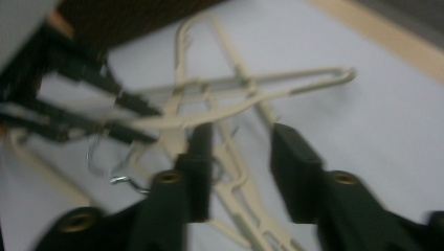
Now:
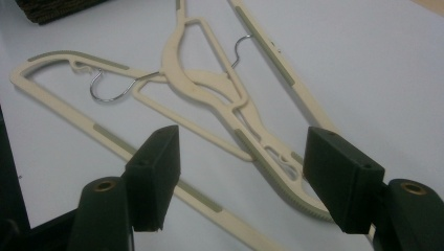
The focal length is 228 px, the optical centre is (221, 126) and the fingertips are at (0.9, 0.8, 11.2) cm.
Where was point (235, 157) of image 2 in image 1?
[234, 244]
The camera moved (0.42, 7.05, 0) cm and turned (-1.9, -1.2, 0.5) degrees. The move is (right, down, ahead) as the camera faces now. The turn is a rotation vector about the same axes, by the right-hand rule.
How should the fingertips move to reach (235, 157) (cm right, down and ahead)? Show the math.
Same point in image 1: (234, 244)
Lens distortion: small
Corrected for the turn = (234, 244) rotated by (1.9, 1.2, -0.5) degrees = (240, 235)
Shift in y = 235 - 157 = 78 px
Pixels from centre = 235 - 126 = 109 px
Depth = (focal length · move down - pixels from centre · move ahead) / shift = (228 · 7.05 - 109 · 0) / 78 = (1607.4 - 0) / 78 = 1607.4 / 78 = 20.6 cm
Right of the camera = (x - centre x) · depth / focal length = (235 - 221) · 20.6 / 228 = 1.3 cm
Down from the camera = (y - centre y) · depth / focal length = (157 - 126) · 20.6 / 228 = 2.8 cm
Offset = (right, down, depth) - fingertips = (1.3, 2.8, 20.6) - (0.9, 0.8, 11.2) = (0.4, 2.0, 9.4) cm
Would the fingertips close on that exact spot? no
